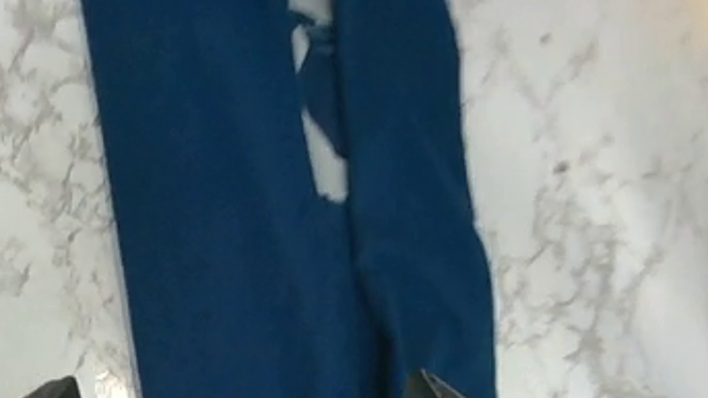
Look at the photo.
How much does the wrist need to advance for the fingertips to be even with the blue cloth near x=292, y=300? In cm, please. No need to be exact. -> 18 cm
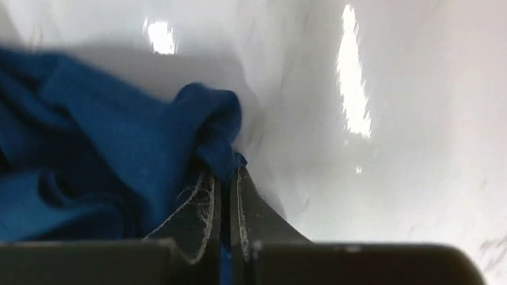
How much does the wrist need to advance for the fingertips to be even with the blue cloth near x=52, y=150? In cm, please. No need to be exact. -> 1 cm
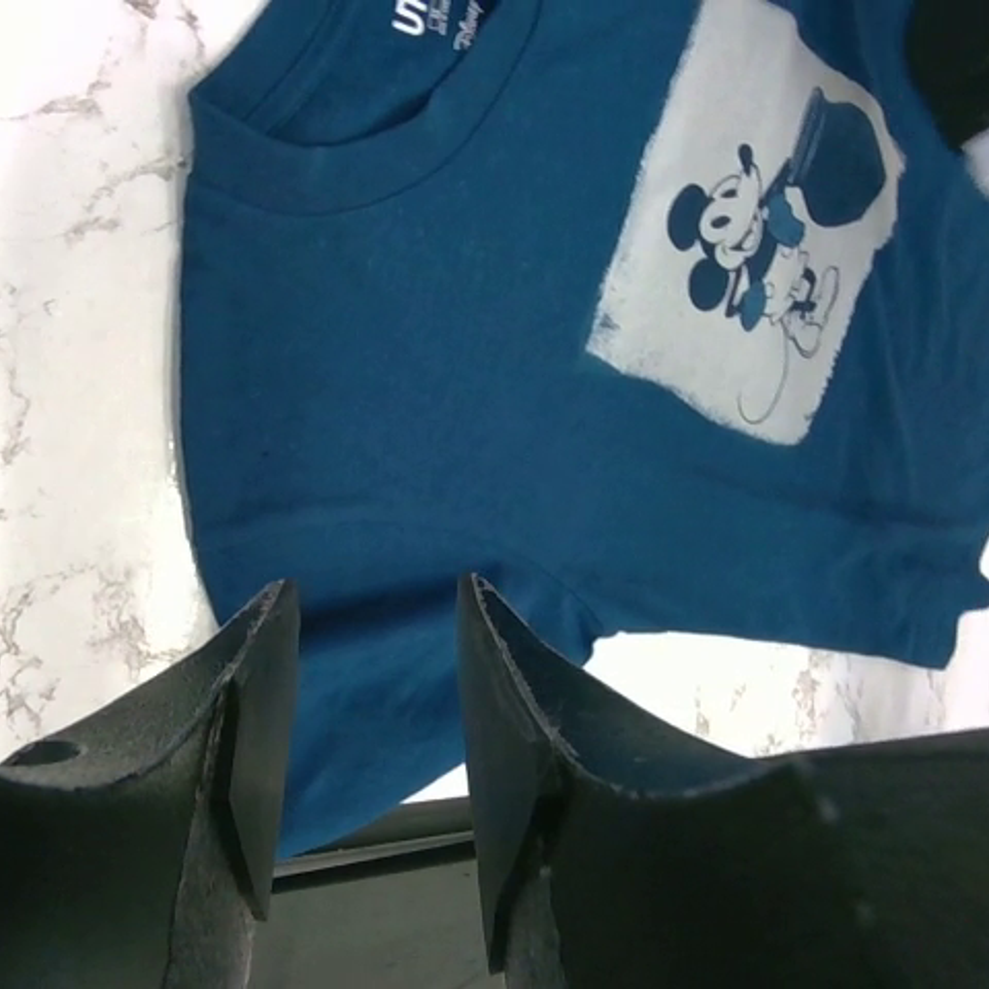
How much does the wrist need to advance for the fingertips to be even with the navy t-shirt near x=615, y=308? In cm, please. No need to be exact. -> 21 cm
